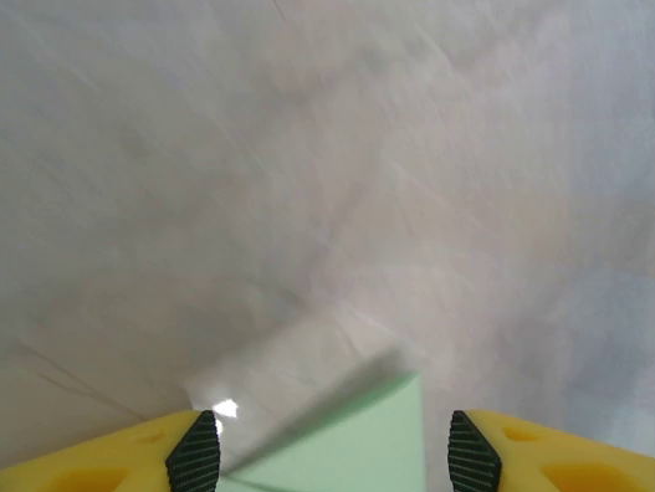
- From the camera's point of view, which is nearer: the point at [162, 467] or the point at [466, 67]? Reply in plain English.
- The point at [162, 467] is closest.
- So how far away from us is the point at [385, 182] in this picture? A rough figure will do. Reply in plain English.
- It's about 12 centimeters away.
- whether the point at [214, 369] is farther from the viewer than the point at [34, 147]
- yes
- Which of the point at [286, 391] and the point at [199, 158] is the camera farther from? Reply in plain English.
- The point at [286, 391], I'd say.
